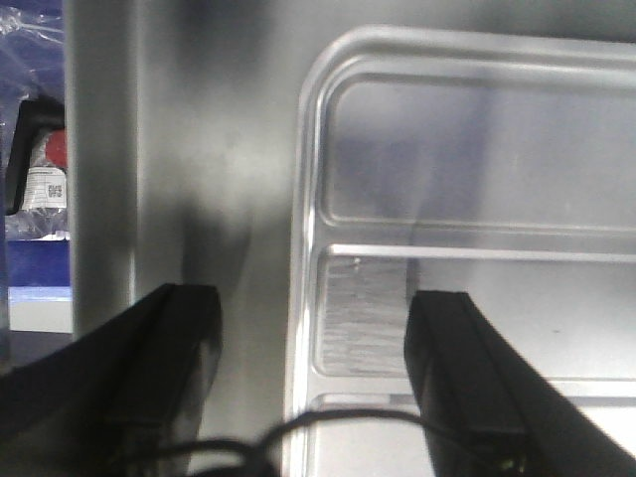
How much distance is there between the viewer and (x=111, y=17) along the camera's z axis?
12.5 centimetres

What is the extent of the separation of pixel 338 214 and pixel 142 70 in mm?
66

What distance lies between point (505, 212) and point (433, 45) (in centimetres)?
5.1

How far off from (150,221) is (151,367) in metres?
0.064

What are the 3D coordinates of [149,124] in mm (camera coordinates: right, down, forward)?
(-43, -25, 137)

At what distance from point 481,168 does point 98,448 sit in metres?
0.114

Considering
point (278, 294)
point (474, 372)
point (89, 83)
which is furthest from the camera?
point (278, 294)

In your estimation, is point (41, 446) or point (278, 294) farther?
point (278, 294)

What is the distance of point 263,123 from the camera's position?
13.8 centimetres

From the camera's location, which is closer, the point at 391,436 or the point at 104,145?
the point at 104,145

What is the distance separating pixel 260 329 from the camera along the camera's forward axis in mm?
150

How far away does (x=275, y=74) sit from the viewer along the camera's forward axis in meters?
0.135

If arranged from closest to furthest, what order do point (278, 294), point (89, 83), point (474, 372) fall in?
point (474, 372)
point (89, 83)
point (278, 294)

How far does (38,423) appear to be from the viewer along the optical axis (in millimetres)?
62

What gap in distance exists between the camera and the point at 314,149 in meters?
0.136

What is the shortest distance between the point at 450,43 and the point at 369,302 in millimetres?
75

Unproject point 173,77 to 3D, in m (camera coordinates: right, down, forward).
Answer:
(-0.036, -0.038, 0.134)

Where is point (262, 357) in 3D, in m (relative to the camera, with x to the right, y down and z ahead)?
(-0.013, 0.043, 0.151)

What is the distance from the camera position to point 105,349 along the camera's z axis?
8.5 cm

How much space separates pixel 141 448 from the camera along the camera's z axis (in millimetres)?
75

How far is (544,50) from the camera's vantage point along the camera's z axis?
0.132m

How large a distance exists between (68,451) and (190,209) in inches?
3.24

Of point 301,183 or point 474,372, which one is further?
point 301,183
